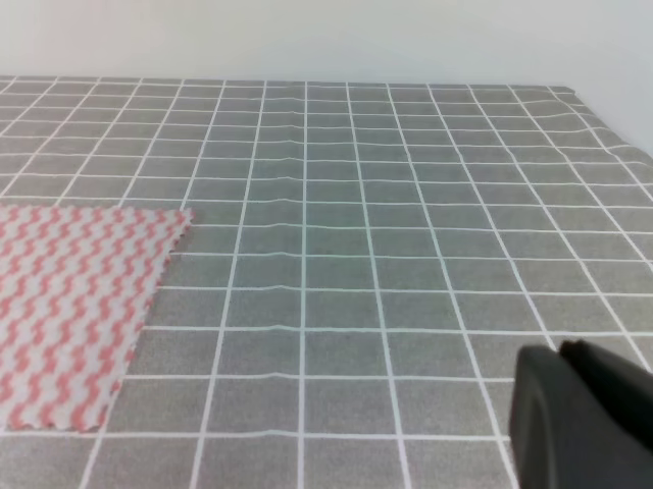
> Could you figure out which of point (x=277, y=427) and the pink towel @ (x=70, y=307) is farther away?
The pink towel @ (x=70, y=307) is more distant.
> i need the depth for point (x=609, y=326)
Point (x=609, y=326) sits about 37.8cm away.
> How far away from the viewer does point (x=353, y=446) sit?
Somewhere near 29.6cm.
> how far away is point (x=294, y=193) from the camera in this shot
It's about 50.5cm away.
